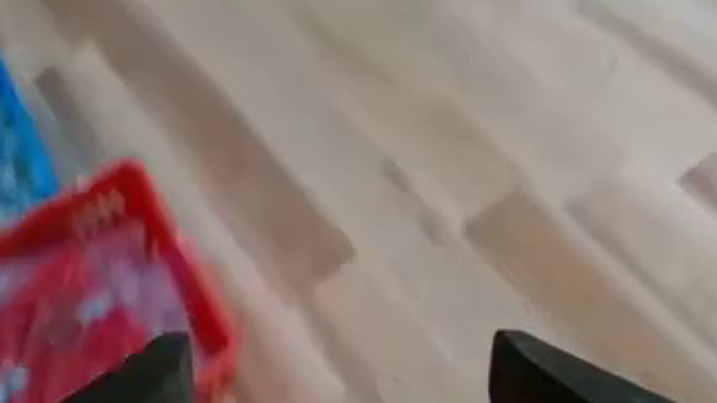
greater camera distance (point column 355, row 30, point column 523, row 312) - Point column 355, row 30
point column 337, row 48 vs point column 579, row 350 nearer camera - Point column 579, row 350
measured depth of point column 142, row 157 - 39.7 cm
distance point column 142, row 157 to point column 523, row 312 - 21.8 cm
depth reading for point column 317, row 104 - 40.0 cm
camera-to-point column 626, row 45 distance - 39.3 cm
